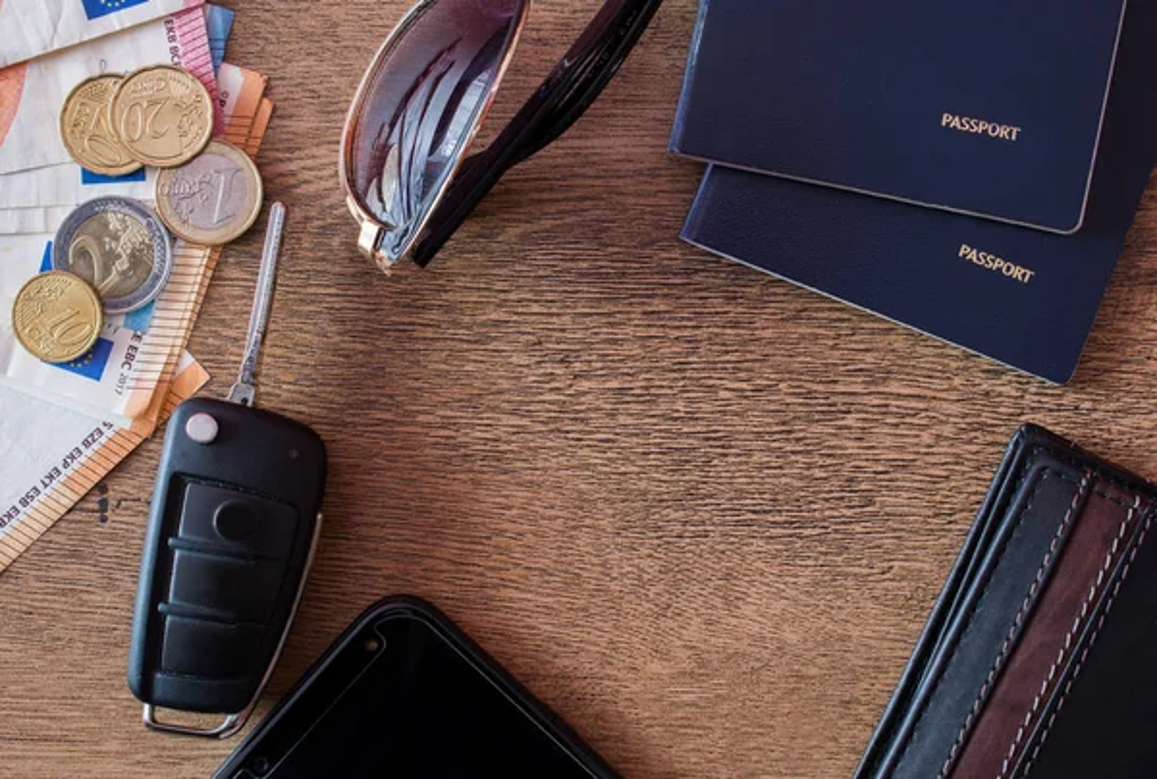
[INFO] sensor-to-gold coin @ (211, 195) distance: 33.3 cm
[INFO] estimated depth of the folding car key @ (226, 542): 31.6 cm
[INFO] camera depth of the key fob button @ (238, 521): 31.5 cm
[INFO] the two euro coin @ (116, 251) z-depth: 33.3 cm
[INFO] sensor-to-metal key shaft @ (261, 307) distance: 33.6 cm
